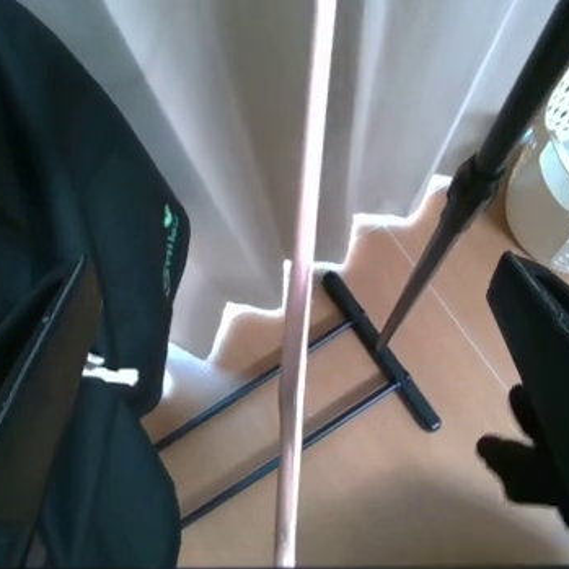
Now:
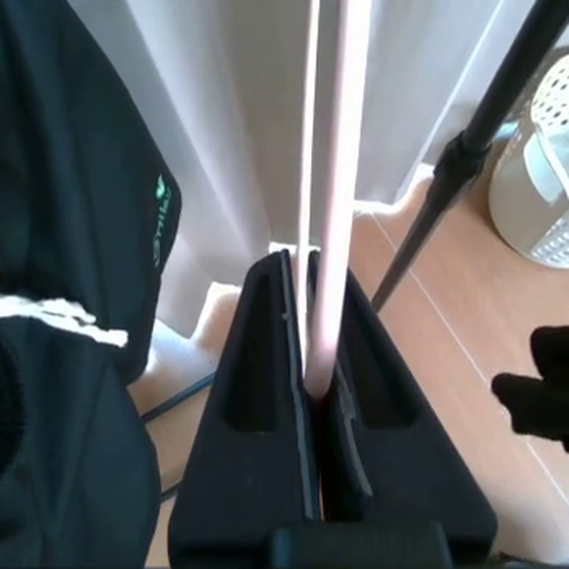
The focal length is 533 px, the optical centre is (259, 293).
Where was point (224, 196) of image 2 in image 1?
[234, 220]
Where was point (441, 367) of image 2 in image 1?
[463, 381]
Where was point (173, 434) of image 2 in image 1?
[193, 457]
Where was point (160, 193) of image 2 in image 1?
[168, 222]
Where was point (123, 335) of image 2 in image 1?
[133, 373]
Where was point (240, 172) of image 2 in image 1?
[250, 194]
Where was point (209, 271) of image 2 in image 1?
[223, 292]
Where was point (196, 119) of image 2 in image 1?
[202, 148]
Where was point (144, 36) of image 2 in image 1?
[144, 71]
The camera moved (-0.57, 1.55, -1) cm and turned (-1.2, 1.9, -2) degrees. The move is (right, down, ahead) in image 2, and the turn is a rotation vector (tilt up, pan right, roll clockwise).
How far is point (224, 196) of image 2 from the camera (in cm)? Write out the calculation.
Same point in image 1: (234, 220)
Lens distortion: small
Corrected for the turn = (234, 220) rotated by (1.2, -1.9, 2) degrees = (219, 207)
Parallax in y = 207 - 196 = 11 px
Pixels from centre = 207 - 293 = -86 px
Depth = (focal length × move down - pixels from centre × move ahead) / parallax = (533 × 1.55 - (-86) × (-1)) / 11 = (826.15 - 86) / 11 = 740.15 / 11 = 67.3 cm
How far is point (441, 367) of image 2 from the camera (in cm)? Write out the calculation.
Same point in image 1: (463, 381)
Lens distortion: small
Corrected for the turn = (463, 381) rotated by (1.2, -1.9, 2) degrees = (439, 375)
Parallax in y = 375 - 367 = 8 px, too small to triangulate
Estimated depth ≈ 111.1 cm
